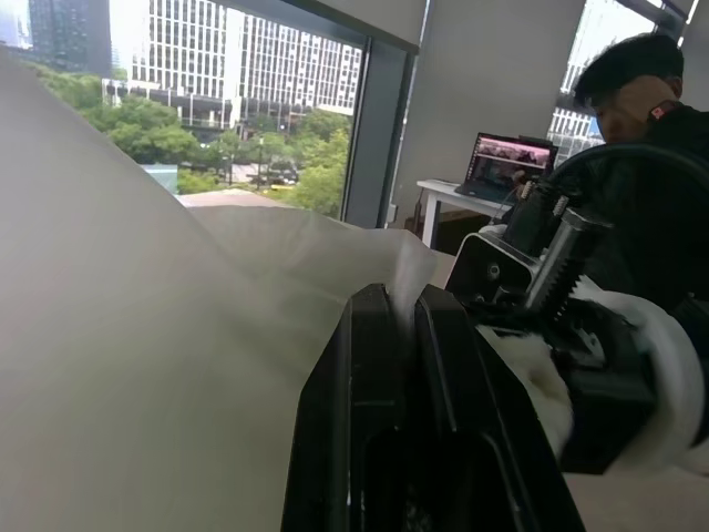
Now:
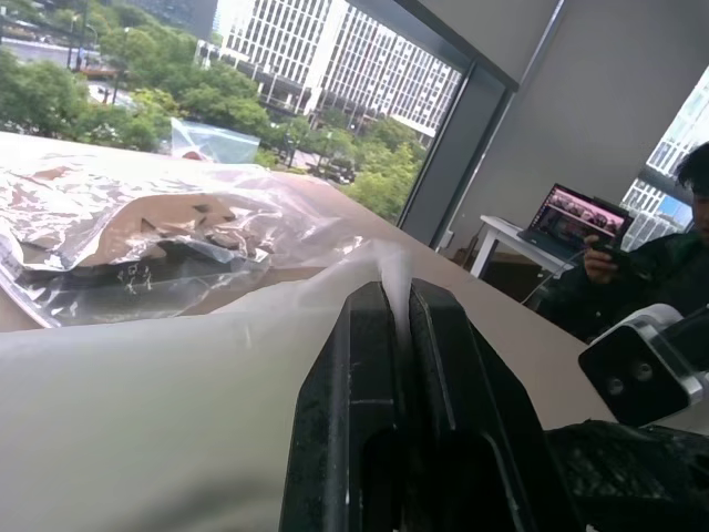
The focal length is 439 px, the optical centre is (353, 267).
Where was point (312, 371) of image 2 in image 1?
on the gripper
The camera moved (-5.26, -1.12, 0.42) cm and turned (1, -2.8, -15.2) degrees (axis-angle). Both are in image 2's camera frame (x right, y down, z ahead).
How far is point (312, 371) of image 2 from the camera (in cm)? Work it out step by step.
In image 1: it moves with the camera, so can't triangulate
Estimated depth: about 6.9 cm
